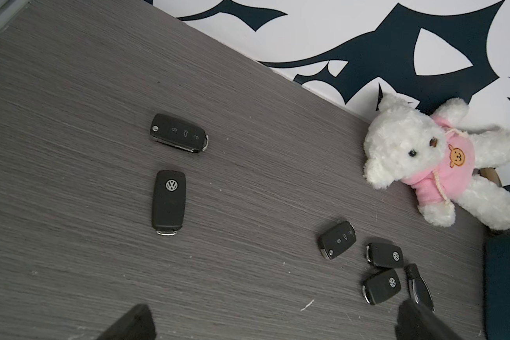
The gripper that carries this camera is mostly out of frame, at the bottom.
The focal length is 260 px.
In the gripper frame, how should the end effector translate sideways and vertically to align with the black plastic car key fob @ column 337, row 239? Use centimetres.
Right 9cm; down 16cm.
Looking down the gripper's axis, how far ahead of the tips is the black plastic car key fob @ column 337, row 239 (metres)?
~0.23m.
